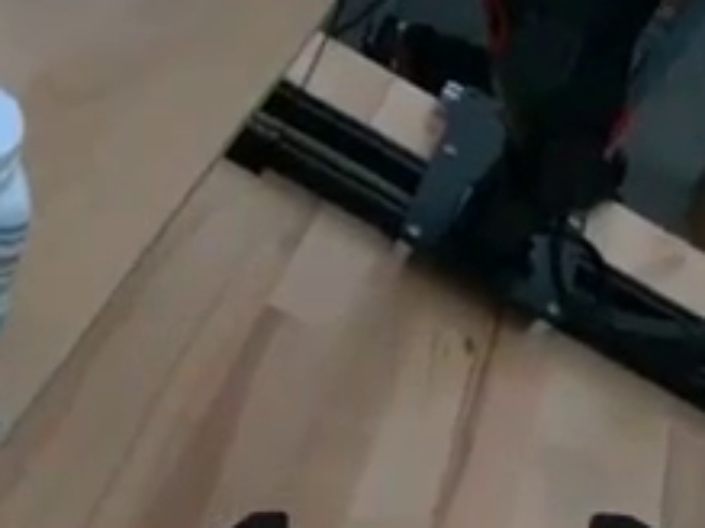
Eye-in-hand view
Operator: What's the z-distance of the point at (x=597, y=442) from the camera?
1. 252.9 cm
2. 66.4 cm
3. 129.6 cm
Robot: 2
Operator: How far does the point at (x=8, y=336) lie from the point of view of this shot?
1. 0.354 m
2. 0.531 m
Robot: 1
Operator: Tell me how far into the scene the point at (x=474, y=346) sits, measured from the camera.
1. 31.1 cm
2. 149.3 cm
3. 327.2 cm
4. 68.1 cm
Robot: 4
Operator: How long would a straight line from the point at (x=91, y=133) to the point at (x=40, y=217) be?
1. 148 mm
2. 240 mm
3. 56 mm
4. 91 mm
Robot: 3
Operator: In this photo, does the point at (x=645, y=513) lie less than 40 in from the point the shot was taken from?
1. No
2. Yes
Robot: 2
